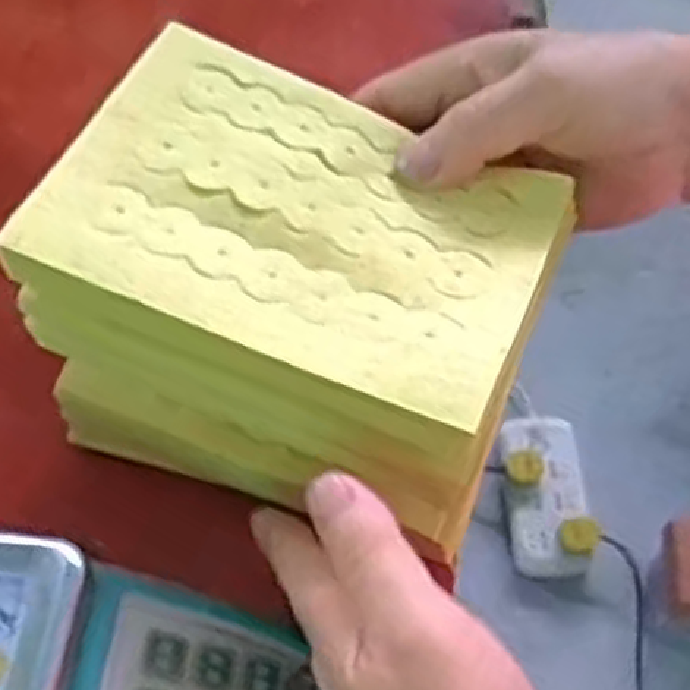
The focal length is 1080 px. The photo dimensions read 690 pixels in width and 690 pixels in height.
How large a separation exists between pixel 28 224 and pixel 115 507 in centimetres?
13.6

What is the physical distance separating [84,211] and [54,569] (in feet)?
0.370

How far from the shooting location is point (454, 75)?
40.0cm

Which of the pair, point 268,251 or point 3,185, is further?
point 3,185

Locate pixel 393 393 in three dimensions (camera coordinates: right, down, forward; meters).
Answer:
(0.014, 0.014, 0.324)

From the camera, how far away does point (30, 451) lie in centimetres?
44.4

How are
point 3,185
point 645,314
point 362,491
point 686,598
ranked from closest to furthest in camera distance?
point 362,491
point 3,185
point 686,598
point 645,314

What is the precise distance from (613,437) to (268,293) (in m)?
1.133

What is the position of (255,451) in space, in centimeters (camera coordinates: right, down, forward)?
(-3.2, 3.8, 38.9)

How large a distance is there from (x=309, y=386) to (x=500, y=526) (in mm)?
1046

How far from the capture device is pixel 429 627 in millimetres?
279

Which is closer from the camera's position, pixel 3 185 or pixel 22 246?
pixel 22 246

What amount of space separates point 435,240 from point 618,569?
3.356 feet

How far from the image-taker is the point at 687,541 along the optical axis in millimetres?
1194

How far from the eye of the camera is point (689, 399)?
4.815ft

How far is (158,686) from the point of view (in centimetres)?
33.7

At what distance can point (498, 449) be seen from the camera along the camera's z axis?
4.432ft

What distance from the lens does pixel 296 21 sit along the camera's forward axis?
56.4cm

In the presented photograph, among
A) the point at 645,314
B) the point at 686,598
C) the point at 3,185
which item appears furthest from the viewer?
the point at 645,314

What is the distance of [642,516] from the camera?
4.393ft

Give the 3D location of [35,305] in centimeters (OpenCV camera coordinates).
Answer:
(-10.2, -1.3, 36.6)

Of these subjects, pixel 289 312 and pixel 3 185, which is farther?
pixel 3 185
